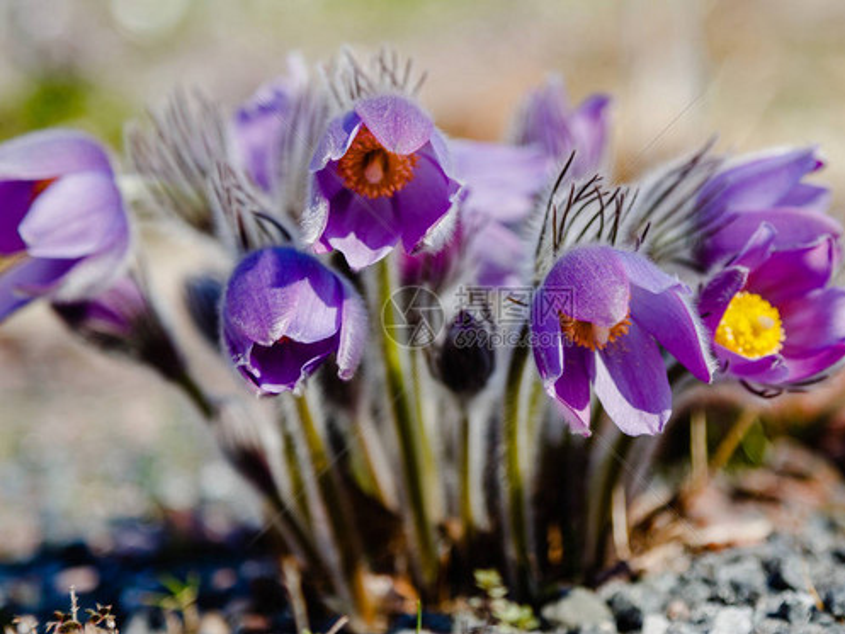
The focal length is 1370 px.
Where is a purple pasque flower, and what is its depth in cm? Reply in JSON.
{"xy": [614, 337], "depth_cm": 35.9}
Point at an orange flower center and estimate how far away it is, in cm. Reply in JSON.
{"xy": [374, 167], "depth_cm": 35.8}
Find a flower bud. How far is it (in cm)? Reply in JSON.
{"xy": [465, 356], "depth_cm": 36.7}
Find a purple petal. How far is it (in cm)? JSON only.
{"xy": [774, 218], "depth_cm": 37.3}
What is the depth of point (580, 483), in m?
0.41
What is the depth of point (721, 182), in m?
0.38
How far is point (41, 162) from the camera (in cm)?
38.1
